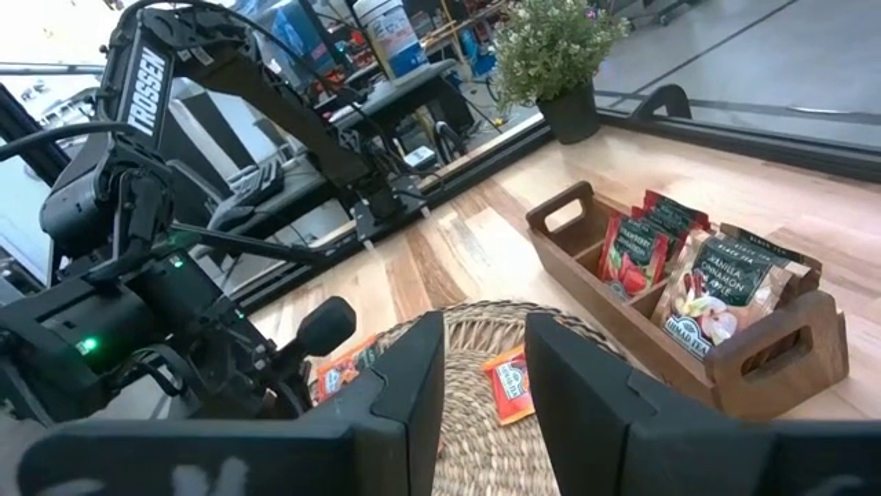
Q: Which way should the gripper move sideways to line up with the red-orange sachet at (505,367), left or right?
Options: right | left
A: right
Q: which way do i move the gripper sideways to get away from the small brown wooden tray at (753,378)?
Options: left | right
A: left
Q: Based on this camera view, which vertical direction (up or down) moves the gripper toward the small brown wooden tray at (753,378)?
Options: up | down
A: down
Q: If someone dragged the small brown wooden tray at (753,378) to the red-orange sachet, would that drag bring the object closer to the camera or farther from it?
Options: farther | closer
A: farther
